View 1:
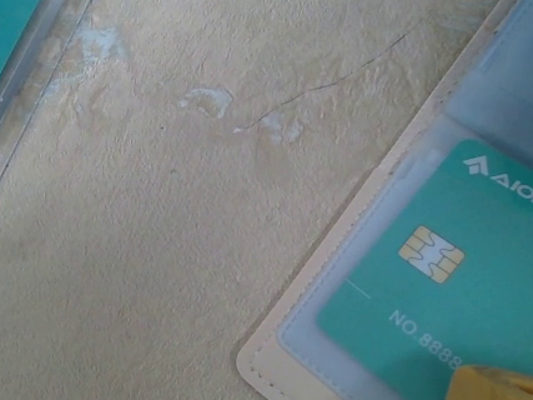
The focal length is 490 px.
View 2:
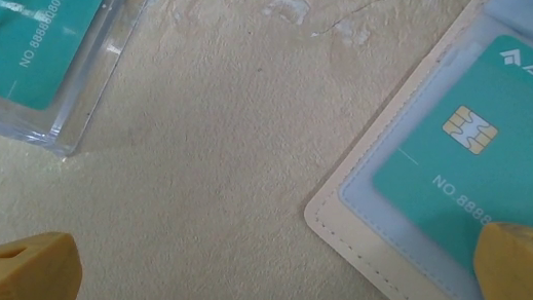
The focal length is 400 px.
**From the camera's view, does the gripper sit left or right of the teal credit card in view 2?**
left

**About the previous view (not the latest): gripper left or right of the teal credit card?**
left

